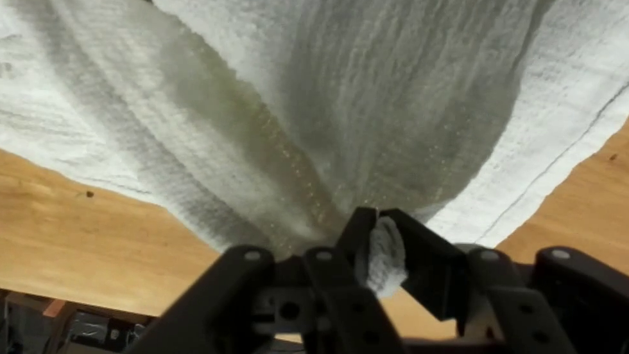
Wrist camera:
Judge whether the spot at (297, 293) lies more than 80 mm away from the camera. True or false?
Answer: True
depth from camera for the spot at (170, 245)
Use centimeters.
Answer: 31.9 cm
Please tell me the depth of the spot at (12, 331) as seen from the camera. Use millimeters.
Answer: 2136 mm
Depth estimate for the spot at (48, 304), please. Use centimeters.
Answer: 108.0 cm
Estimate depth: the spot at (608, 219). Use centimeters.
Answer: 29.6 cm
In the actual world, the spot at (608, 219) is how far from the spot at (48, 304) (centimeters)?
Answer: 115.4 cm
